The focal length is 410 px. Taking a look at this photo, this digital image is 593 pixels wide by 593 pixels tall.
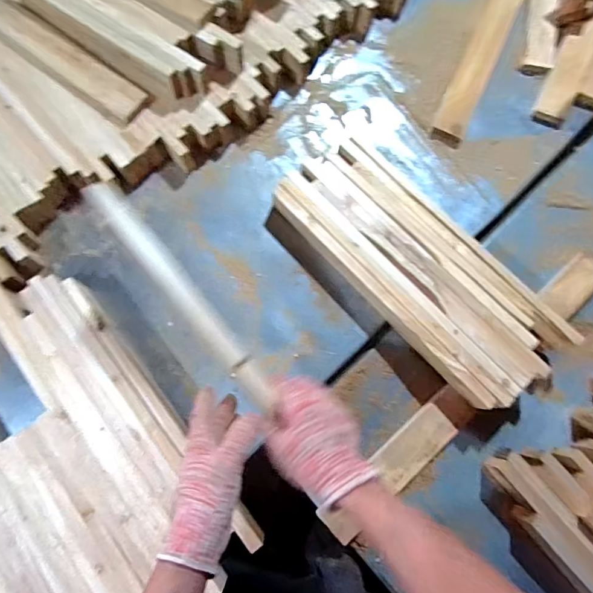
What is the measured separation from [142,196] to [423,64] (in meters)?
0.614

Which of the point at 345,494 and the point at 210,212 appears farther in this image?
the point at 210,212

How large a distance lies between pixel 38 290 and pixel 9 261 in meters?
0.081

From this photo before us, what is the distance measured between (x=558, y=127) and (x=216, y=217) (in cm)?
67.6

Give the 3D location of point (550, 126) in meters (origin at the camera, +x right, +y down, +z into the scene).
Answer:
(0.488, -0.327, 0.792)

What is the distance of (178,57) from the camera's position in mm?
673

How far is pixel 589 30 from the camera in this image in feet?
2.712

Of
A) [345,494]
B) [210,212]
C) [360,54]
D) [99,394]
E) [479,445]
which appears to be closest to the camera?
[345,494]

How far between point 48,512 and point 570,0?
4.220ft

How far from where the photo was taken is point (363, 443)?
66.6 centimetres

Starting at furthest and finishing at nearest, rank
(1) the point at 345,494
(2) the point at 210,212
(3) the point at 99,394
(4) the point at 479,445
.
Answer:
(2) the point at 210,212, (4) the point at 479,445, (3) the point at 99,394, (1) the point at 345,494

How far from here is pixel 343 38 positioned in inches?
33.38

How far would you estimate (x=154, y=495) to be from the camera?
22.54 inches

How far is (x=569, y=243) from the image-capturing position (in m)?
0.769

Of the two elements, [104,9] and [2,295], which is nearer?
[2,295]

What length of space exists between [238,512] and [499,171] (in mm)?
747

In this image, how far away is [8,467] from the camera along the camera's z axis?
1.855ft

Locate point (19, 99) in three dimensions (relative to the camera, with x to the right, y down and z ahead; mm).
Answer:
(-495, -352, 711)

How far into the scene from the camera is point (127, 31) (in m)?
0.694

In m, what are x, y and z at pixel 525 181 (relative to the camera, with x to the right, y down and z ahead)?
(0.428, -0.216, 0.773)

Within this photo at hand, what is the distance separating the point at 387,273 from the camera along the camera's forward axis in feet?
2.147

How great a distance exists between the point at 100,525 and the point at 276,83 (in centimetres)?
78.9
